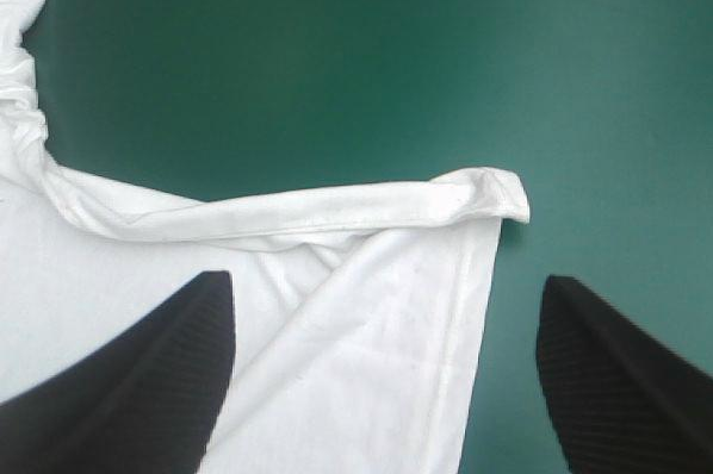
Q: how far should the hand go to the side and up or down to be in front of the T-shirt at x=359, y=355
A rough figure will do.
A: Left: 14 mm, then down: 149 mm.
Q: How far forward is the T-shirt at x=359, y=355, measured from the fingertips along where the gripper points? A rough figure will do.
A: 172 mm.
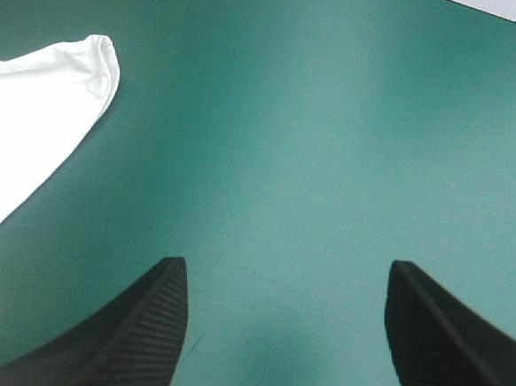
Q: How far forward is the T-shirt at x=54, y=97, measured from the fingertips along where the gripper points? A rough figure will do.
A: 291 mm.
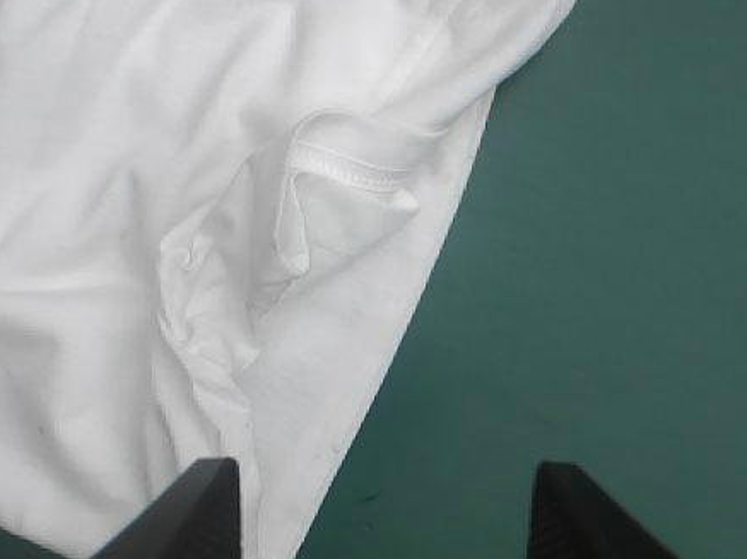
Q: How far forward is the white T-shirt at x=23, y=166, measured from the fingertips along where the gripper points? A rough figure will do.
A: 178 mm.
